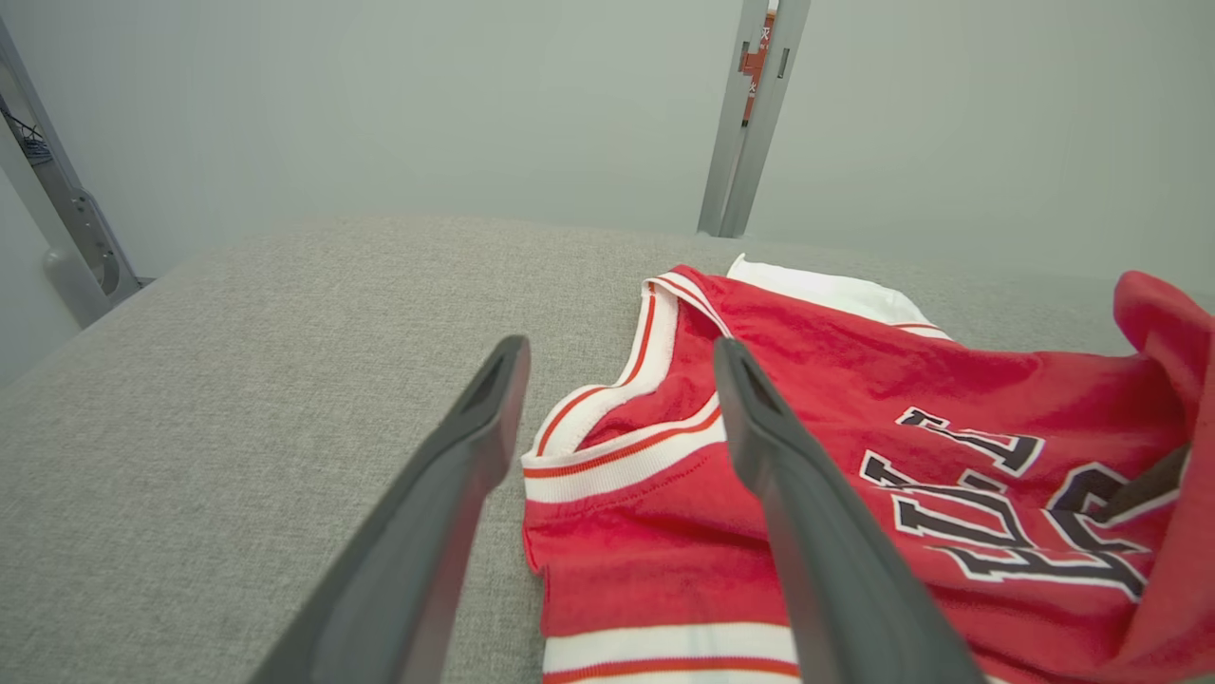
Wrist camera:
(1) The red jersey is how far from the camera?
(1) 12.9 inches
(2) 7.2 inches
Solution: (2)
